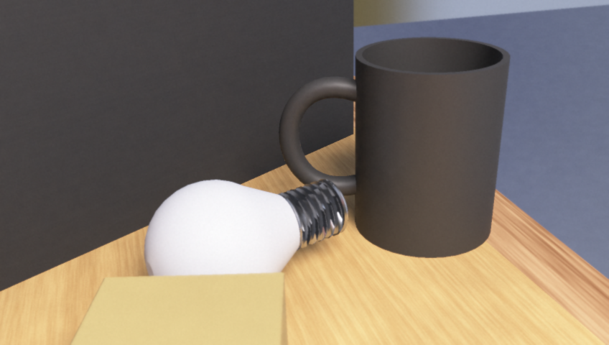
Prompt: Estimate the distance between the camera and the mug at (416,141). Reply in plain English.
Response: Looks like 10.0 inches.

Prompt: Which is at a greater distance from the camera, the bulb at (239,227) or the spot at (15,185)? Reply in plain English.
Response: The spot at (15,185).

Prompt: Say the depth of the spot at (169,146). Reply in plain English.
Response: 12.1 inches or so.

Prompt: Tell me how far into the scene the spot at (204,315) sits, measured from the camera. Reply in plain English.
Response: About 6.3 inches from the camera.

